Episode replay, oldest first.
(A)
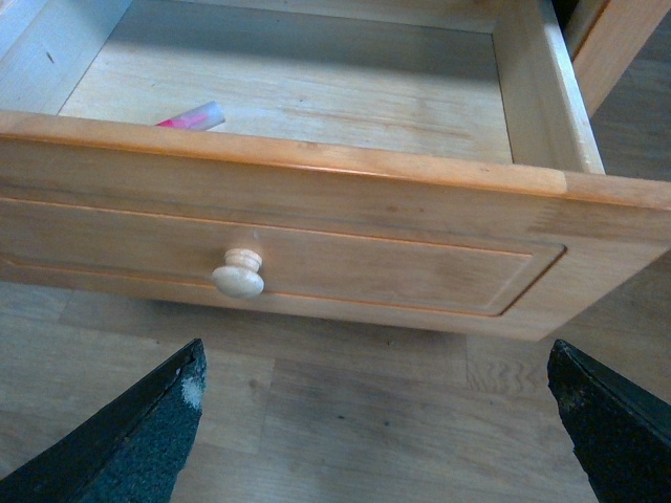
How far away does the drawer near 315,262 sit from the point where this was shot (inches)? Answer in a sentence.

The z-distance from the camera to the drawer near 315,262 is 8.0 inches.

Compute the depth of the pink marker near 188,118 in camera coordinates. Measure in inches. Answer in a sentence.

The distance between the lens and the pink marker near 188,118 is 11.3 inches.

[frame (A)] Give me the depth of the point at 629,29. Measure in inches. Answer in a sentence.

The point at 629,29 lies at roughly 9.9 inches from the camera.

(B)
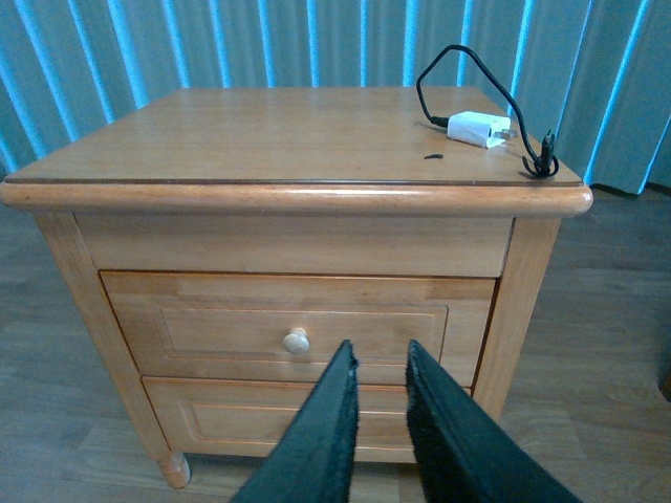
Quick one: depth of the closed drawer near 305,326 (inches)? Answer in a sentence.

The closed drawer near 305,326 lies at roughly 16.4 inches from the camera.

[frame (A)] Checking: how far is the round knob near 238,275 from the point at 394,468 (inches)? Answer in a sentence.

The point at 394,468 lies at a distance from the round knob near 238,275 of about 14.7 inches.

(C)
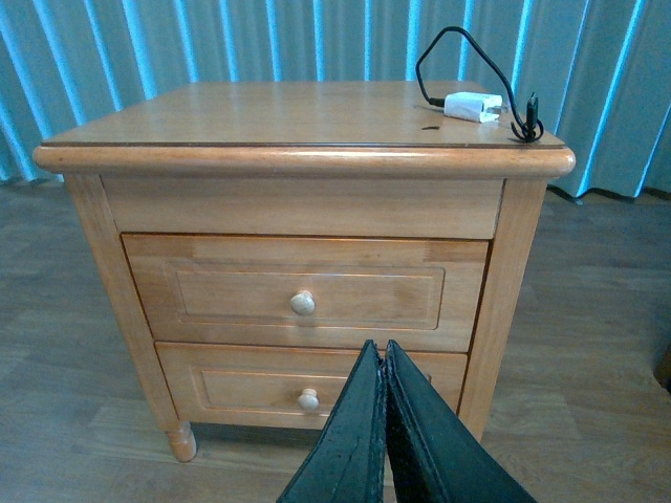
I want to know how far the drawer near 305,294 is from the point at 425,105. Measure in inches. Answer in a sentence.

The distance separating the drawer near 305,294 and the point at 425,105 is roughly 10.8 inches.

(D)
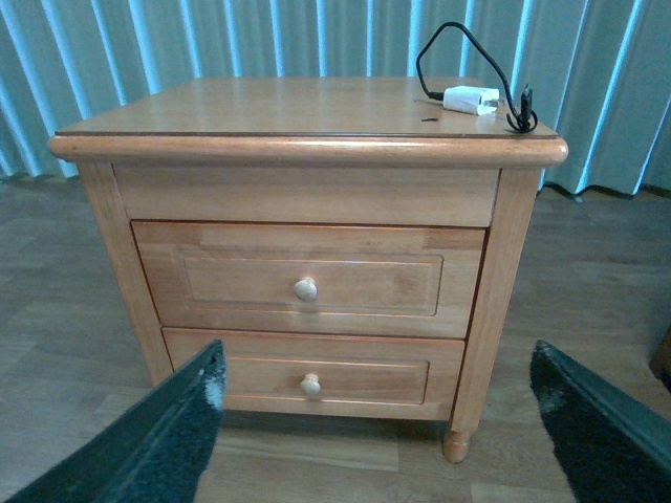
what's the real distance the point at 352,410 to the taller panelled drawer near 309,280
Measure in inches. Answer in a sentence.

Measured point to point, the point at 352,410 and the taller panelled drawer near 309,280 are 8.9 inches apart.

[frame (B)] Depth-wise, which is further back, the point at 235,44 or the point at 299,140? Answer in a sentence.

Between the point at 235,44 and the point at 299,140, the object deeper in the scene is the point at 235,44.

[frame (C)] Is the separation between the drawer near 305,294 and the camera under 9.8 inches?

no

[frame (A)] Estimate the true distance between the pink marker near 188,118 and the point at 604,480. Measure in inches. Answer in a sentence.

The distance from the pink marker near 188,118 to the point at 604,480 is 11.5 inches.

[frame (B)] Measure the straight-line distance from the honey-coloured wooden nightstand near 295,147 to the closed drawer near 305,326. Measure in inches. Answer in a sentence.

The segment joining the honey-coloured wooden nightstand near 295,147 and the closed drawer near 305,326 has a length of 6.9 inches.

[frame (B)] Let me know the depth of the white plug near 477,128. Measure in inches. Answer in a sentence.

The white plug near 477,128 appears at a camera distance of 15.1 inches.

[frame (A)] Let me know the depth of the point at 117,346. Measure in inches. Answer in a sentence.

The distance between the lens and the point at 117,346 is 20.5 inches.

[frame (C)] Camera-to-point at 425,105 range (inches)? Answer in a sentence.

The range from the camera to the point at 425,105 is 20.0 inches.

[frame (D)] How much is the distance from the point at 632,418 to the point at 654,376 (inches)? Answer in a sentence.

The direct distance between the point at 632,418 and the point at 654,376 works out to 36.1 inches.

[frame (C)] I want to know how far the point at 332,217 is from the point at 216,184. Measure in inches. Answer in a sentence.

Between the point at 332,217 and the point at 216,184, the distance is 4.4 inches.

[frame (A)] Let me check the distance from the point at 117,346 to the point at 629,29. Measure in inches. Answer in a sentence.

The 3D distance between the point at 117,346 and the point at 629,29 comes to 22.9 inches.

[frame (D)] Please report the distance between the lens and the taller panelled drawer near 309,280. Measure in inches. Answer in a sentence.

The taller panelled drawer near 309,280 sits 18.0 inches from the camera.

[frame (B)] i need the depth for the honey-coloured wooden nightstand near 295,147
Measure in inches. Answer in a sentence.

The camera sees the honey-coloured wooden nightstand near 295,147 at a depth of 15.8 inches.

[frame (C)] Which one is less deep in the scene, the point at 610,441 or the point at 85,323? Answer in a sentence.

Of the point at 85,323 and the point at 610,441, the one nearer the lens is the point at 610,441.

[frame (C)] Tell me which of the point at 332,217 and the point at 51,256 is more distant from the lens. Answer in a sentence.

Comparing the point at 51,256 and the point at 332,217, the more distant object is the point at 51,256.

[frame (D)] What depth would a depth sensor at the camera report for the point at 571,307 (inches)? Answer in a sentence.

The estimated depth of the point at 571,307 from the camera is 37.7 inches.

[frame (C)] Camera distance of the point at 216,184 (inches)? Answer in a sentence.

By my estimate, the point at 216,184 is 15.3 inches from the camera.

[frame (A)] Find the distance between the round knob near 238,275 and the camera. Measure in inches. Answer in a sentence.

By my estimate, the round knob near 238,275 is 7.6 inches from the camera.

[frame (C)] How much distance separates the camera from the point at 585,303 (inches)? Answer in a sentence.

The camera is separated from the point at 585,303 by 38.4 inches.

